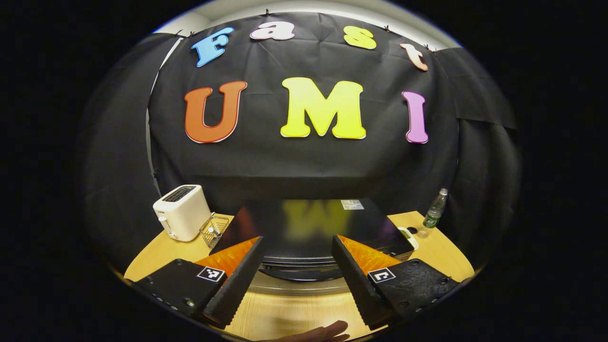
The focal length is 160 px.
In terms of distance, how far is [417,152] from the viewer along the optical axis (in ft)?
1.793

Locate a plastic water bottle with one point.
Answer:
(434, 209)

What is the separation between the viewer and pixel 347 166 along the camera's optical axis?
0.560 metres

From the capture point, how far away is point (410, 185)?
0.591 meters

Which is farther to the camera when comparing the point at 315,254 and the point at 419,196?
the point at 419,196

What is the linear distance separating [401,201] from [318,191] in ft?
1.410

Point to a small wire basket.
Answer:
[214, 229]

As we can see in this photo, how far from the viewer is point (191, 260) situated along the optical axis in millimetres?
278

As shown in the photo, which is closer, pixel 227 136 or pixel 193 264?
pixel 193 264

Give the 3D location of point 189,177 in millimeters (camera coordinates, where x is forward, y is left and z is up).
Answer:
(531, 488, -19)

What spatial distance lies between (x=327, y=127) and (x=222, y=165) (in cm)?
42.7

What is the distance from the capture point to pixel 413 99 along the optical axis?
0.471m

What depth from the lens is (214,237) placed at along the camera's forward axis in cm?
34.9

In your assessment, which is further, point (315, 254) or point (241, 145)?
point (241, 145)

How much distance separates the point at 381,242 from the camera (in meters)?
0.186

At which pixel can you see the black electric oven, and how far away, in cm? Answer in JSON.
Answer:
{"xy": [310, 228], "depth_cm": 23.6}

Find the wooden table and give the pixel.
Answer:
(280, 316)

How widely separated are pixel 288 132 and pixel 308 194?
10.61 inches

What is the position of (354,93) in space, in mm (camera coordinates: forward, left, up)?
(496, -208, 362)

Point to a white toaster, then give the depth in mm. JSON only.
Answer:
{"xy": [182, 211], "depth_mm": 327}

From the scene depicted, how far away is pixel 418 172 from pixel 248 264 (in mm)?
780

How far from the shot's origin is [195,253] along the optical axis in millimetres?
309
